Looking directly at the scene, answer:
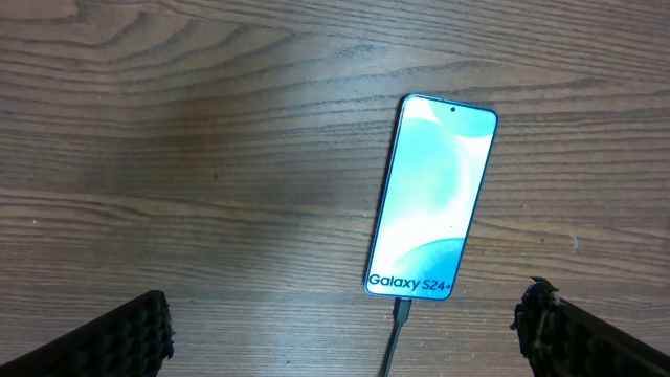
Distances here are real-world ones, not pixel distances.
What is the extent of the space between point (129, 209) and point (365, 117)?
0.594ft

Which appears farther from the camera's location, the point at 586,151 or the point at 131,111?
the point at 586,151

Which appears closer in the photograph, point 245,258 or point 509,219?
point 245,258

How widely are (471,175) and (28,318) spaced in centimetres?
34.7

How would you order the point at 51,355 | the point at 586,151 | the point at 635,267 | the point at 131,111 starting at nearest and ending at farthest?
1. the point at 51,355
2. the point at 131,111
3. the point at 586,151
4. the point at 635,267

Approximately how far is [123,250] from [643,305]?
46.3 cm

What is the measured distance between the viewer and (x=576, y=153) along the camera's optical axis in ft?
0.905

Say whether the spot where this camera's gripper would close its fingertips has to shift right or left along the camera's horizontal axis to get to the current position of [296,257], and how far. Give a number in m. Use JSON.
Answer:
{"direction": "left", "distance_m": 0.030}

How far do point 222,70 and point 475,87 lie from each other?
0.595 feet

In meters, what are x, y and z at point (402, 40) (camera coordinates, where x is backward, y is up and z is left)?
(-0.236, 0.104, -0.046)

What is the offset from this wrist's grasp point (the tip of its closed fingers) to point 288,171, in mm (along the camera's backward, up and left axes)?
(-153, 47, 34)

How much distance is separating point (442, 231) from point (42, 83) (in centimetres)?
29.3

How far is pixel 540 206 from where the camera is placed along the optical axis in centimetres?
28.3

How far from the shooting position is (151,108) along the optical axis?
0.226 metres

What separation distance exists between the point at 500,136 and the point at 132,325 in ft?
0.872

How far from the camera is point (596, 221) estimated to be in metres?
0.294

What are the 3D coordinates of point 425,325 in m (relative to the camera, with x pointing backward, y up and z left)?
(-0.297, -0.119, -0.079)

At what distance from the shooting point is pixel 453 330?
0.992 ft

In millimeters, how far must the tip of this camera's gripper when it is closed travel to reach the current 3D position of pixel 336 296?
191

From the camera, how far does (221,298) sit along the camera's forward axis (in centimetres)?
26.6

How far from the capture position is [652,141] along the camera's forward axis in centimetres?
28.2

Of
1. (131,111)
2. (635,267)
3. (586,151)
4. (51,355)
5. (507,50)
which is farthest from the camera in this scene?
(635,267)

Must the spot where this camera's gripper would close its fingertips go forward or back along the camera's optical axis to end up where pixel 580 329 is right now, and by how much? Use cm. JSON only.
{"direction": "back", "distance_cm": 2.3}

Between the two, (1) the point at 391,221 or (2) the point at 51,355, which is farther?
(1) the point at 391,221

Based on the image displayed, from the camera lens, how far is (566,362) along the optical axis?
78 millimetres

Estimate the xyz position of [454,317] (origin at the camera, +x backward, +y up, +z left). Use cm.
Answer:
(-29.9, -11.3, -10.5)

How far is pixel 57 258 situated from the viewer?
0.792ft
